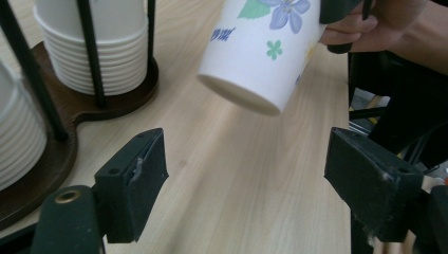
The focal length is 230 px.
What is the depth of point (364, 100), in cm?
154.9
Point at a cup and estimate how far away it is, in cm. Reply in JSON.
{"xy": [267, 31], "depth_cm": 10.4}
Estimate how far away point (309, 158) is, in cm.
22.8
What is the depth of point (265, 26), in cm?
10.4
